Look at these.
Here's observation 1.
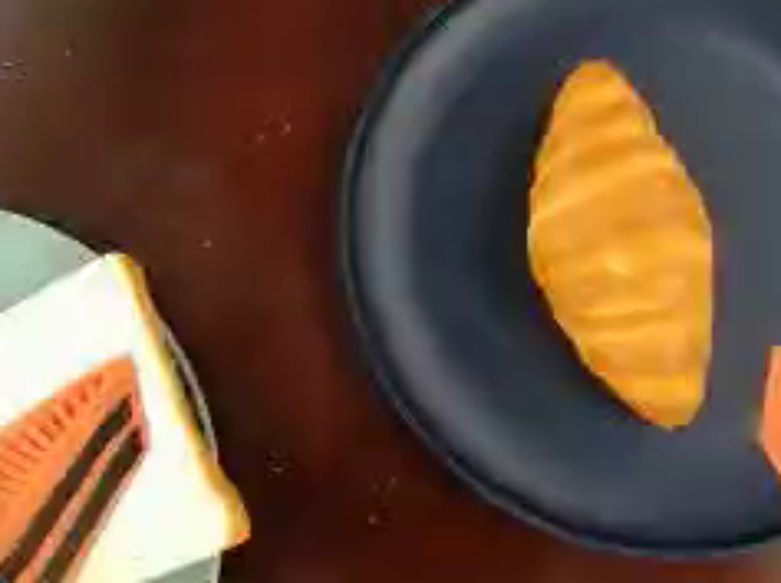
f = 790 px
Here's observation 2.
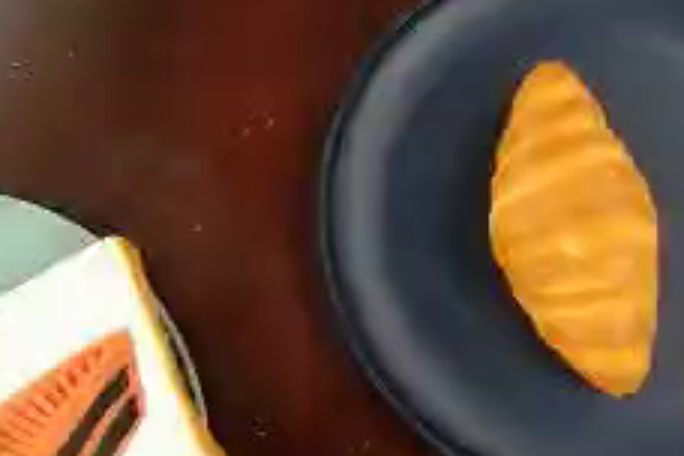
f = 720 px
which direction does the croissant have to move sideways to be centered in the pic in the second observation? left
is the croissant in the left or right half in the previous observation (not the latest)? right
